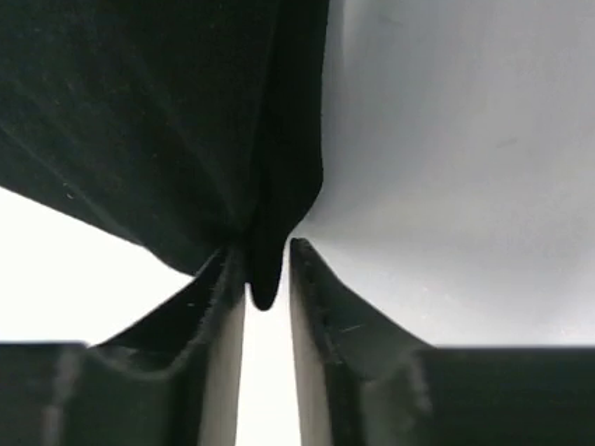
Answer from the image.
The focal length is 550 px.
### Say whether the surface at (248, 87) is located less than 0.08 meters from the camera that shot this.
nope

### From the camera, how far is the surface at (272, 70)? In m, please.
around 0.124 meters

### What depth would a depth sensor at the camera report for the surface at (503, 330)? In m, please.
around 0.155 meters

